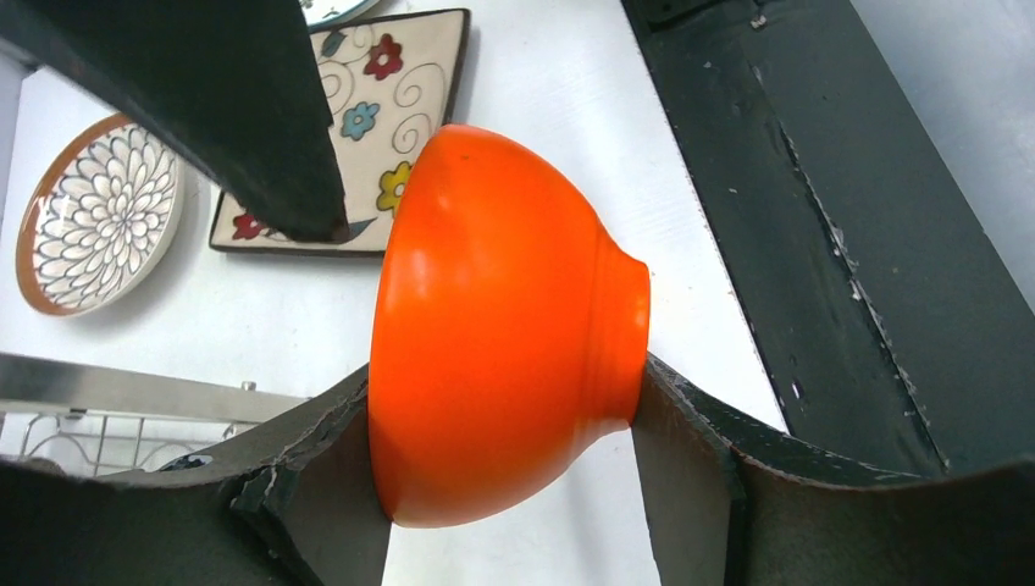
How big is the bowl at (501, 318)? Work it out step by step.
Physical size ≈ 8.6 cm
Edge pixels: (493, 514), (529, 151)
Size in pixels = √((529 - 493)² + (514 - 151)²) = 365 px
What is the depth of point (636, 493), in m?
0.105
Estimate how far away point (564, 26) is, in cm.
40.5
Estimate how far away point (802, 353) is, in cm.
29.4
